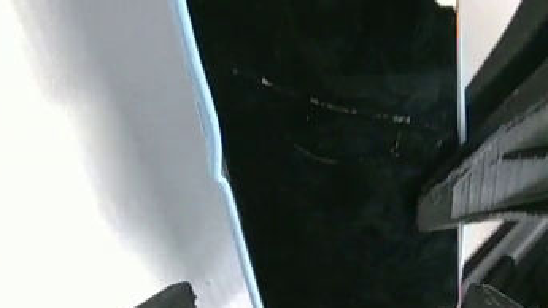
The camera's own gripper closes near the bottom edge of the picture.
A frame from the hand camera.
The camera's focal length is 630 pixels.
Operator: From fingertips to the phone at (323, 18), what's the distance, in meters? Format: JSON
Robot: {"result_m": 0.074}
